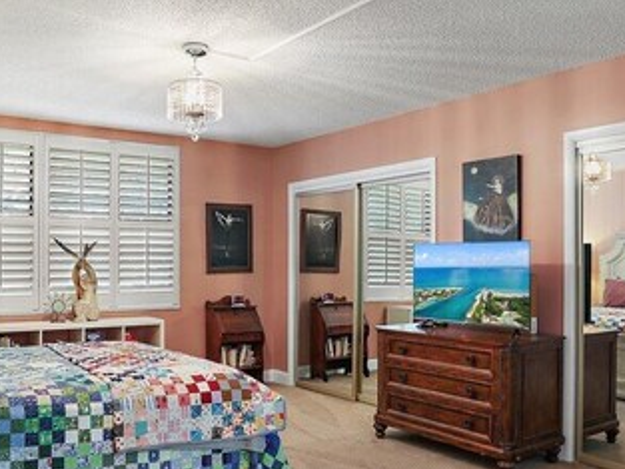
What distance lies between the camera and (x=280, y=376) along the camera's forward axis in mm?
6436

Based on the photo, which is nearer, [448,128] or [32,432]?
[32,432]

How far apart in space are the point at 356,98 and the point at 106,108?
6.58 feet

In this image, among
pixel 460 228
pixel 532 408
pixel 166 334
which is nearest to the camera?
pixel 532 408

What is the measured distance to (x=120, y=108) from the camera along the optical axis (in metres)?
4.90

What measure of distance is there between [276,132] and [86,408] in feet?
12.8

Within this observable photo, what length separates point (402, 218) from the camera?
20.2 ft

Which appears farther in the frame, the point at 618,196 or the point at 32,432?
the point at 618,196

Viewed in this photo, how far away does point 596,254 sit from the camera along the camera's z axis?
163 inches

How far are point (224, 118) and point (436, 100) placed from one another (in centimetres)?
176

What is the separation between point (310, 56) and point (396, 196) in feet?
8.41

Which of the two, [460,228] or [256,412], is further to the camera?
[460,228]

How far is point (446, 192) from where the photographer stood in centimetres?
494

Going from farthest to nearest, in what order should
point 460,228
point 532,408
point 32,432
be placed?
point 460,228 > point 532,408 > point 32,432

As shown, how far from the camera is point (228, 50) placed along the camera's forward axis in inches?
143

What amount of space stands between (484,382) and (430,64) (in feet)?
6.60

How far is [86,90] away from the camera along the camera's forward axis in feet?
14.4

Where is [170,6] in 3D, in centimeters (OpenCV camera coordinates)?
(-70, -111, 298)

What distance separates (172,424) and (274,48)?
221 cm

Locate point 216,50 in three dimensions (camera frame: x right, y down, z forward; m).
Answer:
(-0.58, -1.08, 3.63)

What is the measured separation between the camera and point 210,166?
20.6 feet

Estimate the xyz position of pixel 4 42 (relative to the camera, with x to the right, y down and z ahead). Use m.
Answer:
(-1.76, -1.10, 3.39)

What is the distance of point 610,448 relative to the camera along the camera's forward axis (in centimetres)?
411
